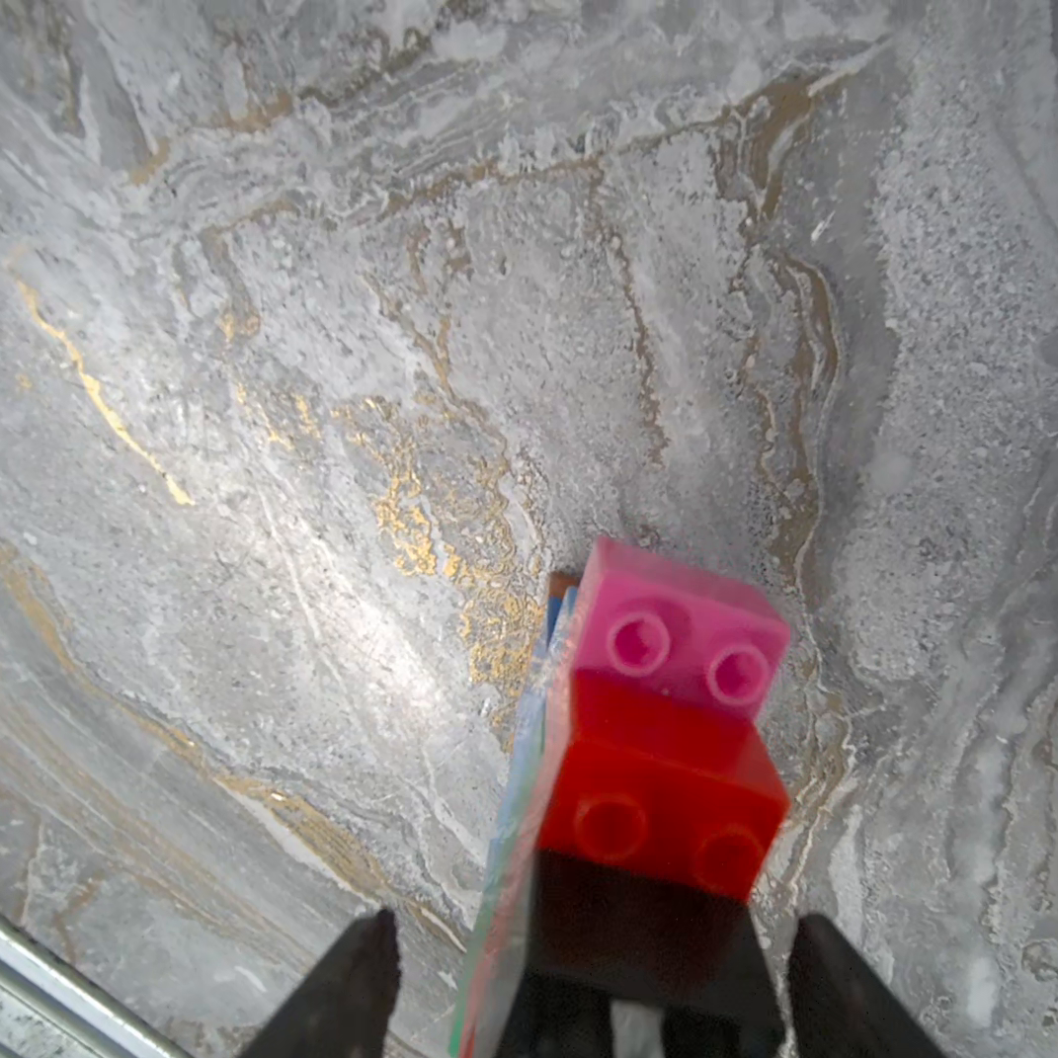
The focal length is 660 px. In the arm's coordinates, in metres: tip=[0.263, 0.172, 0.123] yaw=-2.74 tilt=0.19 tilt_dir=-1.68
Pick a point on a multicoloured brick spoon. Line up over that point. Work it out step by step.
Multicoloured brick spoon: pixel (664, 779)
Where the gripper would land: (600, 958)
Error right in the image ≈ 0.010 m
Error up in the image ≈ 0.019 m
Image right, in the arm's axes = (cos(yaw), sin(yaw)) = (cos(-2.74), sin(-2.74)) = (-0.920, -0.391)
Image up, in the arm's axes = (-sin(yaw), cos(yaw)) = (0.391, -0.920)
Move = error right × image right + error up × image up = 0.010 × (-0.920, -0.391) + 0.019 × (0.391, -0.920) = (-0.002, -0.021) m
New position = tip + move = (0.263, 0.172) + (-0.002, -0.021) = (0.261, 0.151) m
Distance to move = √((-0.002)² + (-0.021)²) = 0.021 m
Lined up before the move (within 0.02 m)? 0.021 ≥ 0.02, so no
